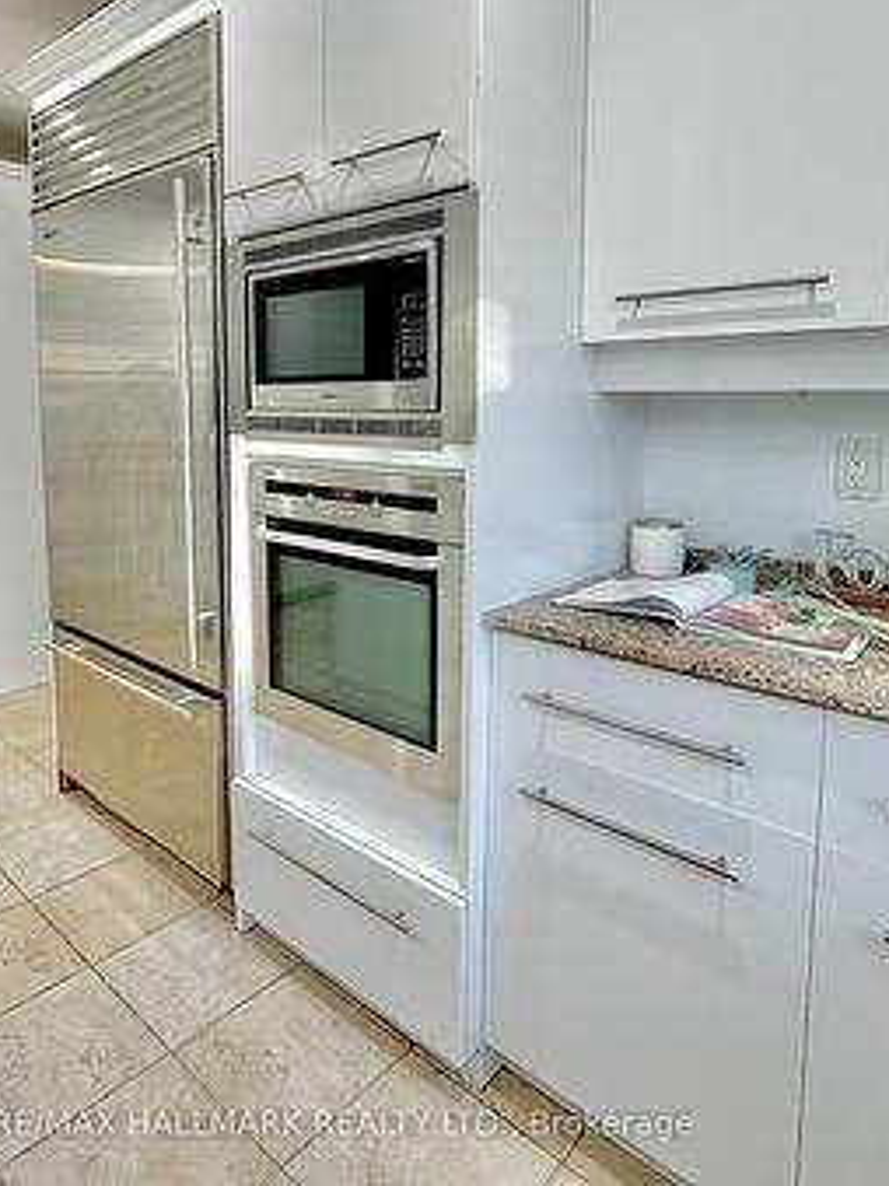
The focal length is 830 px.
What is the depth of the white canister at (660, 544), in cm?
176.0
